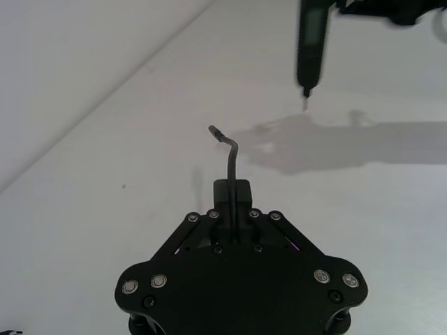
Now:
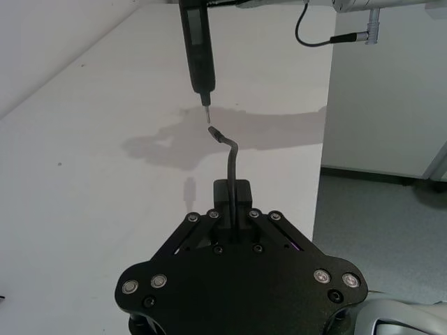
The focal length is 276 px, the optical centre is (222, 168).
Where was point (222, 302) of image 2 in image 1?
on the gripper
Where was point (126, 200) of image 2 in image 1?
hidden
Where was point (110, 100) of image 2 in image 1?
[189, 90]
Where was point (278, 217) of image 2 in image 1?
on the gripper
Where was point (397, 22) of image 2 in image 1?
out of view
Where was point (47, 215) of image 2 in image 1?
[117, 227]
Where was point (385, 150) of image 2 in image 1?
out of view
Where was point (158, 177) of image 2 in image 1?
hidden
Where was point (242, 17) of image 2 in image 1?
out of view
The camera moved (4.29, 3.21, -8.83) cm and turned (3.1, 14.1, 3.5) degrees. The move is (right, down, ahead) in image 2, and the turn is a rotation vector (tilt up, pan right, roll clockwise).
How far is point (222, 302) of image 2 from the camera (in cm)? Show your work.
Same point in image 1: it moves with the camera, so can't triangulate
Estimated depth ≈ 9.9 cm
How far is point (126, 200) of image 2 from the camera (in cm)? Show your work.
Same point in image 1: hidden, so can't triangulate
Estimated depth ≈ 37.1 cm
